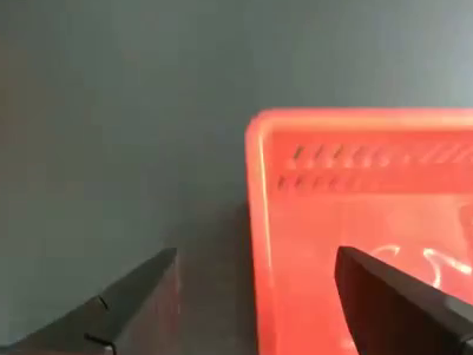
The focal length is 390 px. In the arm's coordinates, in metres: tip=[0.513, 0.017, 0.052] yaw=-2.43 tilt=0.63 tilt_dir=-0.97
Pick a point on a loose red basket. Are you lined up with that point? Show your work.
Loose red basket: pixel (447, 252)
Spot straight below the gripper: (250, 283)
Error right in the picture ≈ 0.088 m
Error up in the picture ≈ 0.014 m
Picture right, in the arm's axes = (cos(yaw), sin(yaw)) = (cos(-2.43), sin(-2.43)) = (-0.757, -0.653)
Picture up, in the arm's axes = (-sin(yaw), cos(yaw)) = (0.653, -0.757)
Move = error right · picture right + error up · picture up = 0.088 · (-0.757, -0.653) + 0.014 · (0.653, -0.757) = (-0.057, -0.068) m
Goal = tip + move = (0.513, 0.017) + (-0.057, -0.068) = (0.456, -0.051) m
Length of the move = √((-0.057)² + (-0.068)²) = 0.089 m
Lined up (within 0.02 m)? 0.089 ≥ 0.02, so no
